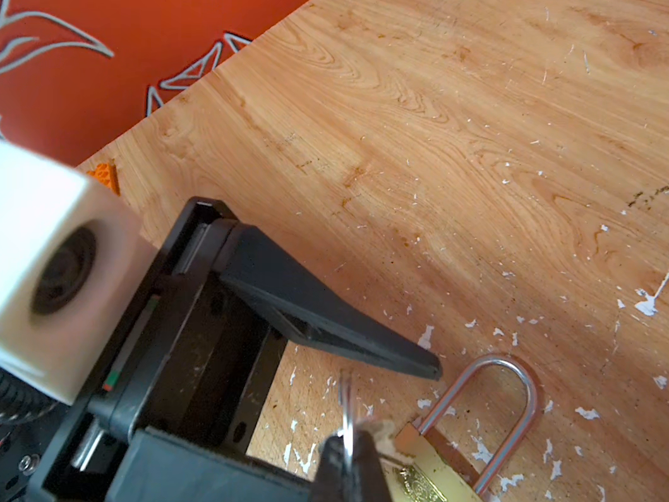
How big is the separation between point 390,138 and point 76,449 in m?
0.345

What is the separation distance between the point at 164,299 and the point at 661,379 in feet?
0.884

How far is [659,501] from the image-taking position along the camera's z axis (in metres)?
0.221

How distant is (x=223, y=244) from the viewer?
155 mm

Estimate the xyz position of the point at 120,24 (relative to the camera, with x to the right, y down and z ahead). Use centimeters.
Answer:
(-28.2, -28.1, 54.9)

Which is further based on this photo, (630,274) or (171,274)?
(630,274)

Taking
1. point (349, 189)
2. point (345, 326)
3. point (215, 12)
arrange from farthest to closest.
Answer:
point (215, 12) → point (349, 189) → point (345, 326)

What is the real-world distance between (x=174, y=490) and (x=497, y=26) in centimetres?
49.2

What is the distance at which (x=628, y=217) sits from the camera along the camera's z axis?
296mm

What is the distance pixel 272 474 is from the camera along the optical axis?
0.408ft

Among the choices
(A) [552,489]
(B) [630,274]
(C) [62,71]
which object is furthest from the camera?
(C) [62,71]

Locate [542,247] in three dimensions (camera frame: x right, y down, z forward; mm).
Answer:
(152, -3, 307)

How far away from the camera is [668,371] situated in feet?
0.807

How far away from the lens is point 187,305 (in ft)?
0.477

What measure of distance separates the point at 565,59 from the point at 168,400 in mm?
431

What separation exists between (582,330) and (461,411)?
0.091 metres

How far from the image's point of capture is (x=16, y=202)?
0.086 metres

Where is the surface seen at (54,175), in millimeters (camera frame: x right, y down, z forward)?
(-58, -15, 90)

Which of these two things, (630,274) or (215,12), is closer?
(630,274)

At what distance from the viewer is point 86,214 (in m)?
0.094

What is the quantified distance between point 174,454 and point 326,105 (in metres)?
0.404

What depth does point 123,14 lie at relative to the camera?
54.4 cm

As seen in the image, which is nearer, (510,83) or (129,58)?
(510,83)
